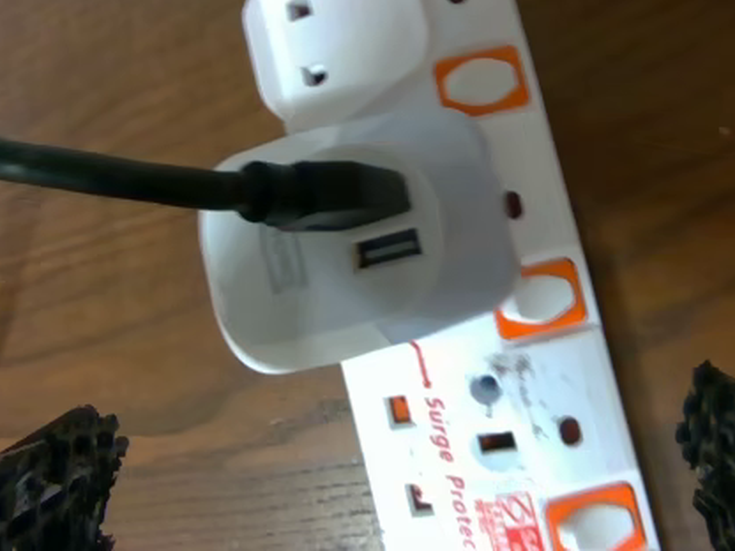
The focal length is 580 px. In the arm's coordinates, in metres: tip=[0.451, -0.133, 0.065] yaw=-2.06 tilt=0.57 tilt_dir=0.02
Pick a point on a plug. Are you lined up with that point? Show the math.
Plug: pixel (327, 295)
Spot straight below the gripper: (433, 383)
Offset right in the picture: about -0.014 m
Offset up in the picture: about 0.023 m
Picture right, in the arm's axes = (cos(yaw), sin(yaw)) = (cos(-2.06), sin(-2.06)) = (-0.470, -0.883)
Picture up, in the arm's axes = (-sin(yaw), cos(yaw)) = (0.883, -0.470)
Move = offset right * picture right + offset up * picture up = -0.014 * (-0.470, -0.883) + 0.023 * (0.883, -0.470) = (0.027, 0.002) m
Goal = tip + move = (0.451, -0.133) + (0.027, 0.002) = (0.478, -0.131) m
Distance to move = sqrt(0.027^2 + 0.002^2) = 0.027 m
Lined up (within 0.02 m)? 0.027 >= 0.02, so no
